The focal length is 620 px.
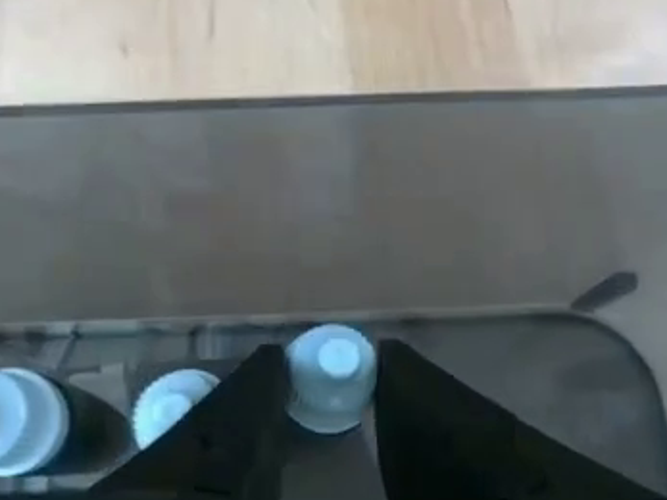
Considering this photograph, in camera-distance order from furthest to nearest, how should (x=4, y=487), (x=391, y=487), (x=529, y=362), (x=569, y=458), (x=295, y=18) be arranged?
1. (x=295, y=18)
2. (x=529, y=362)
3. (x=4, y=487)
4. (x=391, y=487)
5. (x=569, y=458)

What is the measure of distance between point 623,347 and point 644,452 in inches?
0.95

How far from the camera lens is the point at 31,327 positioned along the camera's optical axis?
5.55 inches

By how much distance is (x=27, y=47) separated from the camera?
0.541 feet

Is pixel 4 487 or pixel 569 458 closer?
pixel 569 458

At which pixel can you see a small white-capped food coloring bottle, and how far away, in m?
[325,372], 0.098 m

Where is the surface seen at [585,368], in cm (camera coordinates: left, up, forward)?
(-5.9, -2.8, 15.1)

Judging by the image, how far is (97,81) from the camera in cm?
16.3

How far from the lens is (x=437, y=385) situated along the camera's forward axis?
8.8cm

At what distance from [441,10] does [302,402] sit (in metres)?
0.127

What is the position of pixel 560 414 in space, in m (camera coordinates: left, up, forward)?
(-0.051, -0.038, 0.147)

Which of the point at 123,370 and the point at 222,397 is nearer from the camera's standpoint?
the point at 222,397

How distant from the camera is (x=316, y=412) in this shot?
0.339 ft

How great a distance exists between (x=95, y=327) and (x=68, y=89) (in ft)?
0.217

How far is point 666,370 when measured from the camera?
0.153m

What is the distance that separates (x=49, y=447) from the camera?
0.102 metres

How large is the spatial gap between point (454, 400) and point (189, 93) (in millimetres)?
116

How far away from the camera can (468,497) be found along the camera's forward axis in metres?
0.066
